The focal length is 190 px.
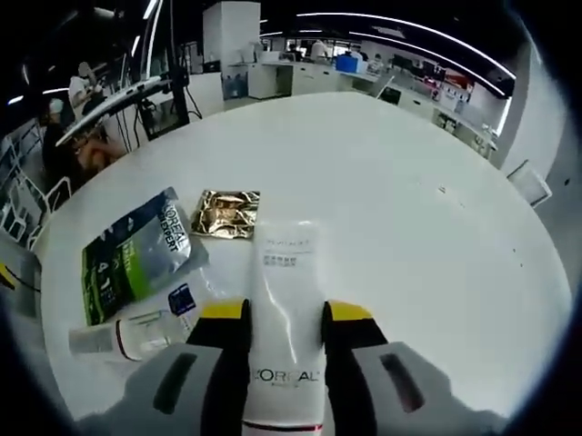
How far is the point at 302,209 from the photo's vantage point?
0.621 ft

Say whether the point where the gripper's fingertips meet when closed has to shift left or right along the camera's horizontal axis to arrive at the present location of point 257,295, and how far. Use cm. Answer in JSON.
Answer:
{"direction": "left", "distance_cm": 3.2}

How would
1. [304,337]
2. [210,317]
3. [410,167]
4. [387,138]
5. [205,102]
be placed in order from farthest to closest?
[205,102], [387,138], [410,167], [304,337], [210,317]

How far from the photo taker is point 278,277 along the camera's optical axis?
0.445ft

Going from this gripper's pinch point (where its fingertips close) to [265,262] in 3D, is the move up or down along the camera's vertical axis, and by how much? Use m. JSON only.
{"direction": "up", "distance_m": 0.021}

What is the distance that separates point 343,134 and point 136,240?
1.166 feet

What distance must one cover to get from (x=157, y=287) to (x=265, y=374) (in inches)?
4.22

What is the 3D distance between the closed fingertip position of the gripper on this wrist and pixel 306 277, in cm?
1.5

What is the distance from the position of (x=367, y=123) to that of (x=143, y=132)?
1.622 meters

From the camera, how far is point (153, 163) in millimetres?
251

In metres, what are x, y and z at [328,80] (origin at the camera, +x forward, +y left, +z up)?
(1.930, -0.508, 1.746)

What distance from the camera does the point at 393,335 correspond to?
0.351 feet

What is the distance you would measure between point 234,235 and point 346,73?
2.524 metres

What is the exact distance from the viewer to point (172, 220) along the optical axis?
168 millimetres

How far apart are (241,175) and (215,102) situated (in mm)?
2037

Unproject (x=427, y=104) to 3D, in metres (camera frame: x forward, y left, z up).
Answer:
(1.287, -1.405, 1.154)

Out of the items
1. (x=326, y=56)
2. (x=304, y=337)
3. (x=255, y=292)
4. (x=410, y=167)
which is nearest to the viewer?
(x=304, y=337)

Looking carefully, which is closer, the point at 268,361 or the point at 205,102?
the point at 268,361

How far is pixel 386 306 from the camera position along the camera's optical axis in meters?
0.124

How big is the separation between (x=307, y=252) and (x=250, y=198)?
84mm

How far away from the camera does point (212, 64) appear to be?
2719mm

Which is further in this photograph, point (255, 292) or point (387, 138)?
point (387, 138)

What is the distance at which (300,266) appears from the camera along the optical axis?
144 mm

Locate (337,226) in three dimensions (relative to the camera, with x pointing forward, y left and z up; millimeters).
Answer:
(176, -46, -8)

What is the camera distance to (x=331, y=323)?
8.0cm

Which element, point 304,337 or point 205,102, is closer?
point 304,337

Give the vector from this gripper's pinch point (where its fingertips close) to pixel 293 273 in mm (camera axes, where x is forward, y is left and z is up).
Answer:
(11, 8, 14)
